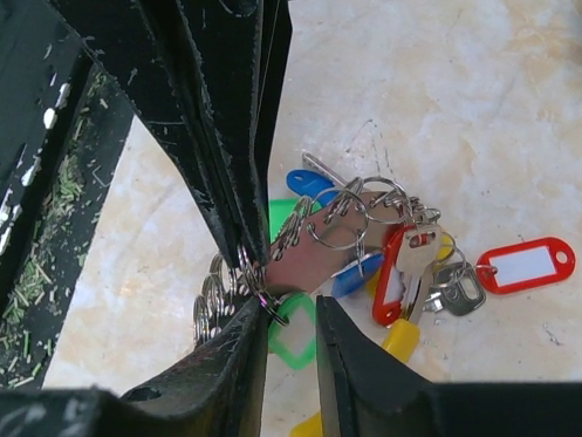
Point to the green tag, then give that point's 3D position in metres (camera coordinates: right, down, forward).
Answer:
(295, 330), at (0.002, 0.038, 0.152)

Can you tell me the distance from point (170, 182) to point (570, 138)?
210 millimetres

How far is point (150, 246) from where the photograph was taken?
0.23 metres

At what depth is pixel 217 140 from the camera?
10.8 centimetres

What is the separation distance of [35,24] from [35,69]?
0.100ft

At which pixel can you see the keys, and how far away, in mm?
(417,267), 186 mm

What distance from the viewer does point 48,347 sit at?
235 millimetres

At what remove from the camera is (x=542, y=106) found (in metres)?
0.24

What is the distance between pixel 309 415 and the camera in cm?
20.2

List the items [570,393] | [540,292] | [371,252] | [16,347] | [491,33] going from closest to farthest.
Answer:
[570,393]
[371,252]
[540,292]
[16,347]
[491,33]

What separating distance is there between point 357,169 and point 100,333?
15.1 cm

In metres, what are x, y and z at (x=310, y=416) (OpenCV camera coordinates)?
(0.009, 0.089, 0.201)

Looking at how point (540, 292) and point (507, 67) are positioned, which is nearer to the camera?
point (540, 292)

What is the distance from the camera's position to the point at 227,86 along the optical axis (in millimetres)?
100

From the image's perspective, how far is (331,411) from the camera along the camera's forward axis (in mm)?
96

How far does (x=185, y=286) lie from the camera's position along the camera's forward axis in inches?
8.83

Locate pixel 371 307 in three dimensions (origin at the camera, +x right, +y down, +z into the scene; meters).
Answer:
(0.038, 0.042, 0.214)

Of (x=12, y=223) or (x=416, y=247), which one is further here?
(x=12, y=223)

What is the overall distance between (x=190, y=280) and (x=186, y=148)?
0.13 meters
